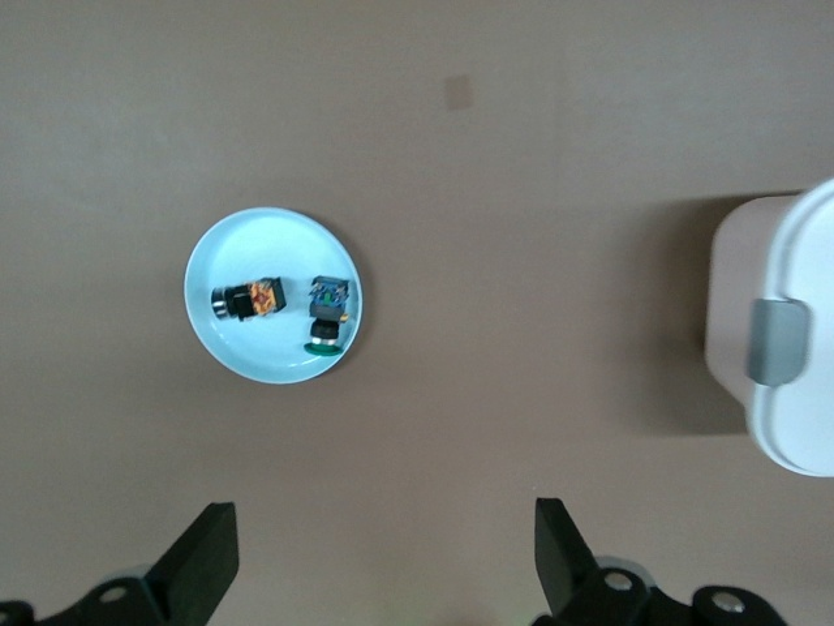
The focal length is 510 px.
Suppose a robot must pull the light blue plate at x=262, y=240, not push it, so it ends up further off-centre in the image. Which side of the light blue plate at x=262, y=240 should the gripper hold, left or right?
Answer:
left
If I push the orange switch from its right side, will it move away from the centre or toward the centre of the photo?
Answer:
away from the centre
